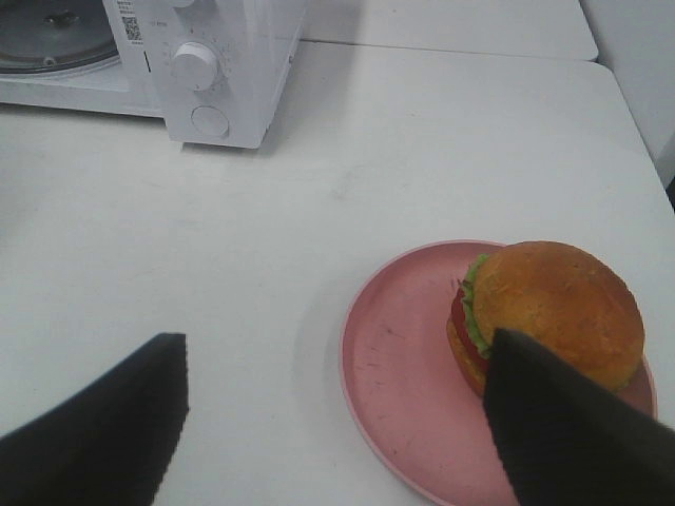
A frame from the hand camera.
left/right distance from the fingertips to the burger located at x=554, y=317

Best guess: 0.127 m right.

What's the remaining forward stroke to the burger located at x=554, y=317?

Estimated 0.163 m.

